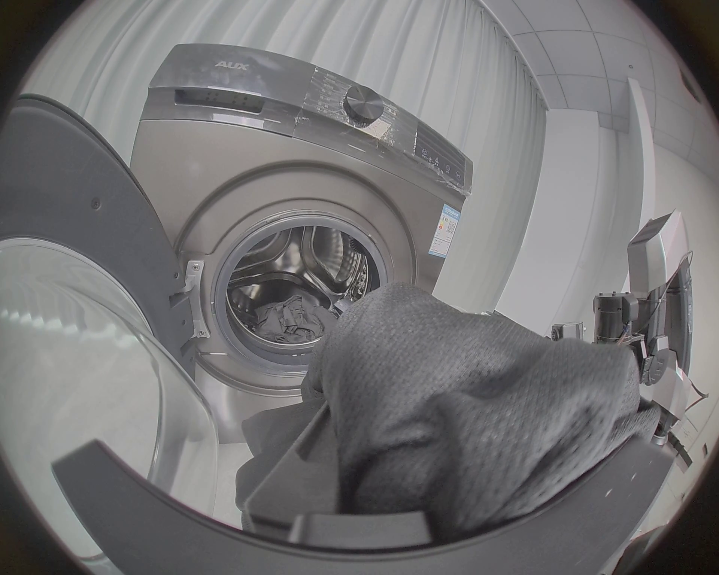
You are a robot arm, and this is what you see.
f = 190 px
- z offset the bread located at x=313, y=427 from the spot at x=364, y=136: not in the image
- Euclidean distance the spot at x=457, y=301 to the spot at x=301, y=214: 167.5cm
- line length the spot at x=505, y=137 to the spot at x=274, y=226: 188.4cm
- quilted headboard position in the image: quilted headboard not found
